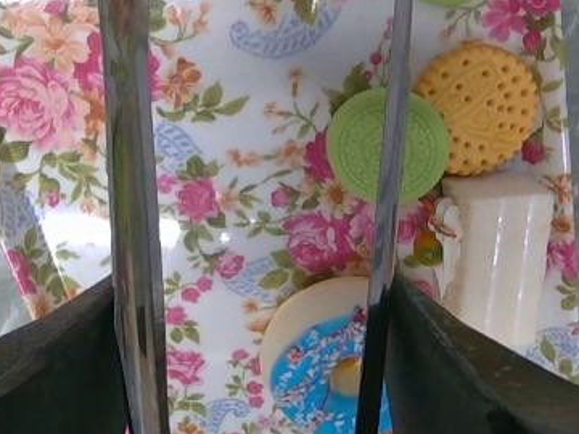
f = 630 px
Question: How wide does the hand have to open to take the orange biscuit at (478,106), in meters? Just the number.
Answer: 0.037

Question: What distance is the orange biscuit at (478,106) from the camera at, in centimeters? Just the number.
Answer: 23.0

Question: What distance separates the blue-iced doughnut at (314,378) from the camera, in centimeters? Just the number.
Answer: 23.9

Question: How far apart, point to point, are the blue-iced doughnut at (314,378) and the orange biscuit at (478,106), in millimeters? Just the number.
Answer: 118

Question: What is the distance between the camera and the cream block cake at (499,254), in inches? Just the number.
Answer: 9.2

